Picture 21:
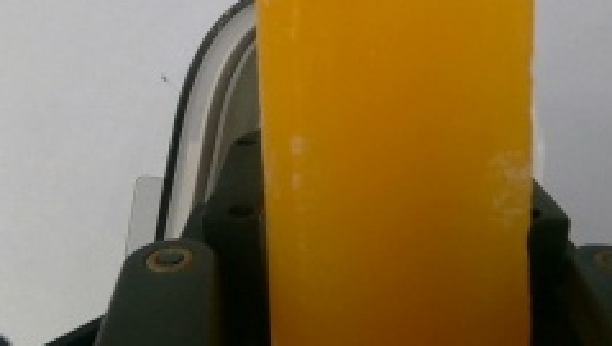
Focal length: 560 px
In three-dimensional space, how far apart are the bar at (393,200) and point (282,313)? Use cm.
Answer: 2 cm
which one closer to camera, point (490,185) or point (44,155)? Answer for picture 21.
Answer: point (490,185)
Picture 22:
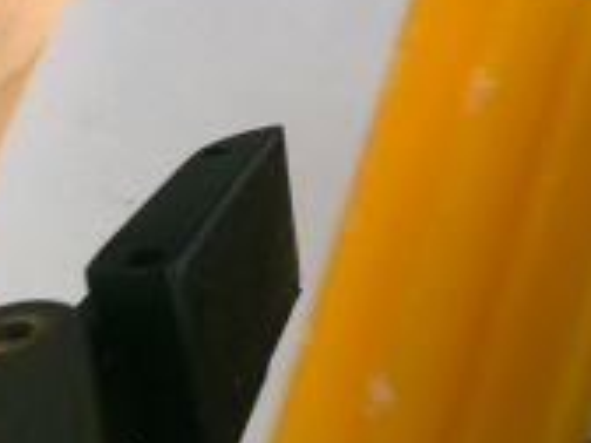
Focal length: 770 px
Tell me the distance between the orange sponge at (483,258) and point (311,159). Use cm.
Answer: 10 cm
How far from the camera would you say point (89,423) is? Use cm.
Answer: 7 cm
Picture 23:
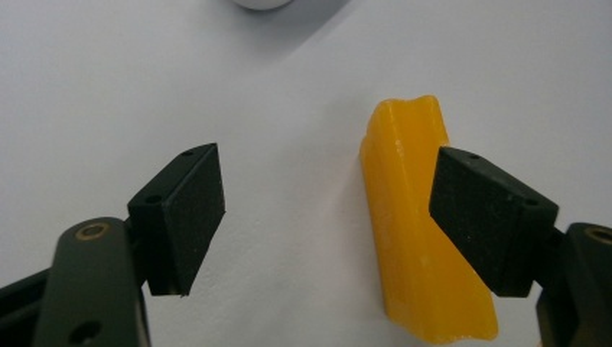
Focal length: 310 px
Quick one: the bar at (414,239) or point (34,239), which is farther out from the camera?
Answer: point (34,239)
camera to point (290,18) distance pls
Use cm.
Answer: 25 cm
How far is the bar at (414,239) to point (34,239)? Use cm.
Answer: 23 cm
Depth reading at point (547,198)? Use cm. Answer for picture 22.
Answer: 14 cm
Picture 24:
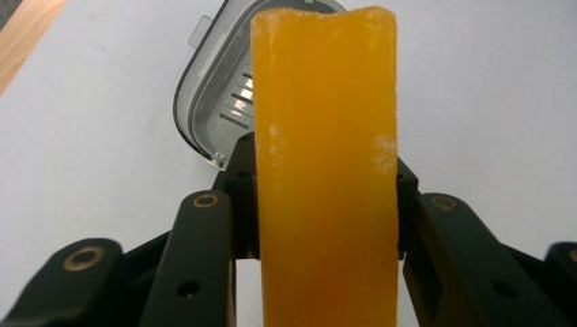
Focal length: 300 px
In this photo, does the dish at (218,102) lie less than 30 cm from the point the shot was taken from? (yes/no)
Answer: yes
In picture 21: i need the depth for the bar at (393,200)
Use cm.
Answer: 7 cm
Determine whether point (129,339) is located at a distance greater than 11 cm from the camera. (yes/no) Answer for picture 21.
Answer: no
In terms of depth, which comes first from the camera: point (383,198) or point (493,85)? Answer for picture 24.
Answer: point (383,198)
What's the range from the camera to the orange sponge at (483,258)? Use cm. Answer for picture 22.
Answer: 14 cm
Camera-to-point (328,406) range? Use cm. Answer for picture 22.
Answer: 14 cm
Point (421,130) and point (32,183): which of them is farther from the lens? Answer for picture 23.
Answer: point (32,183)
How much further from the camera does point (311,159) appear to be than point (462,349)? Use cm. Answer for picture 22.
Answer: 9 cm
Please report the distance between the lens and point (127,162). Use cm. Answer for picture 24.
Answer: 23 cm
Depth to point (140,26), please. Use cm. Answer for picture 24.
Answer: 25 cm
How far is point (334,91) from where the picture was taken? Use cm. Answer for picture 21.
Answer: 7 cm
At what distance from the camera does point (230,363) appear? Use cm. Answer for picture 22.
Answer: 9 cm
